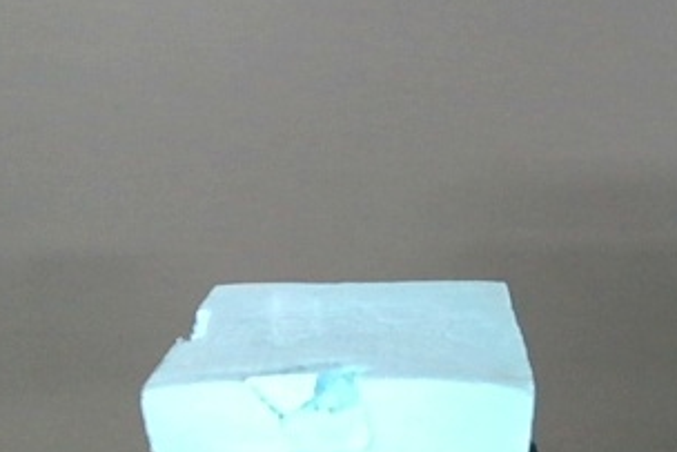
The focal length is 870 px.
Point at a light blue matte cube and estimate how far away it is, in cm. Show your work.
Pixel: (310, 397)
Endpoints: (143, 398), (533, 398)
Span in pixels = 533 - 143 = 390 px
Real span ≈ 5.8 cm
Depth = focal length × real span / span in pixels = 870 × 5.8 / 390 = 12.9 cm
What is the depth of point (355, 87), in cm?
41.7
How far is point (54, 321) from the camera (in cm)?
44.5
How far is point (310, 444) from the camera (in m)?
0.13
